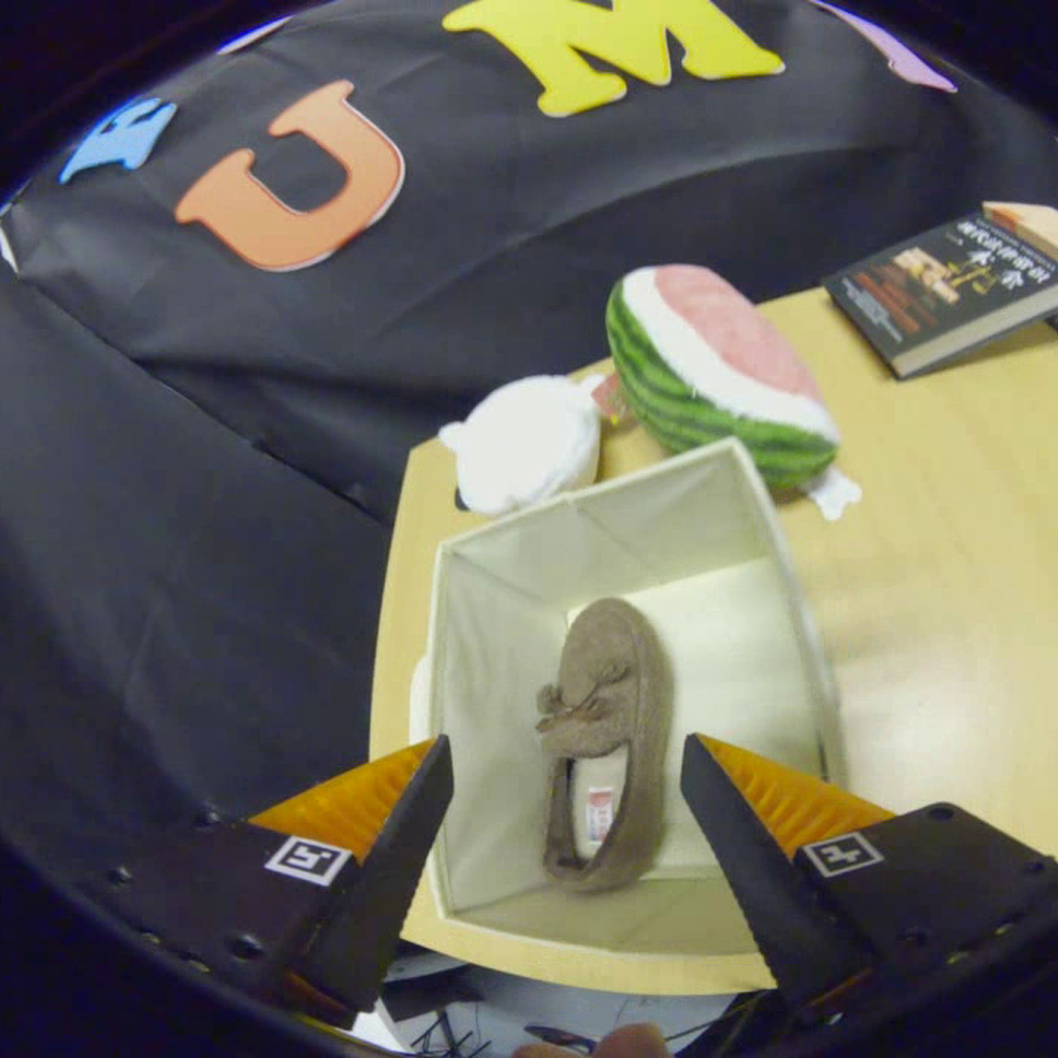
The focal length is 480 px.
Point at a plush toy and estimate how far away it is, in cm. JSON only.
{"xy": [523, 445], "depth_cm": 40.9}
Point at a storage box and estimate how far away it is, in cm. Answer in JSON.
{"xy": [660, 538], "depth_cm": 31.4}
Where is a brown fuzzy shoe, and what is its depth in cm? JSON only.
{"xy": [607, 700], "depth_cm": 30.8}
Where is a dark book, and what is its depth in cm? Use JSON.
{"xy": [927, 299], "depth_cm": 30.7}
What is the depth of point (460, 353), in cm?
65.7
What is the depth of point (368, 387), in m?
0.696
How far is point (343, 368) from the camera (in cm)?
65.3
